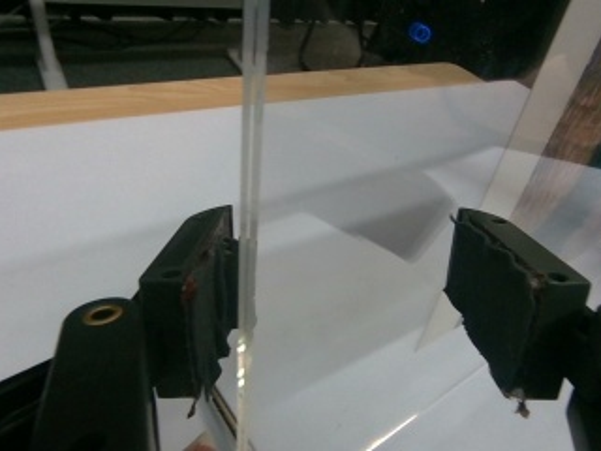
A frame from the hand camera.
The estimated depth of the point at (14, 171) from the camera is 24.5 cm.
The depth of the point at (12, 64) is 147.5 cm.
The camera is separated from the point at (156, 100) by 37.0 cm.
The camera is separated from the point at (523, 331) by 7.4 cm.
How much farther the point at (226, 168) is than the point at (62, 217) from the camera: 6.2 cm.
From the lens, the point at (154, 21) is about 195.6 cm away.
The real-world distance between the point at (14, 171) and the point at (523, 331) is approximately 27.8 cm.
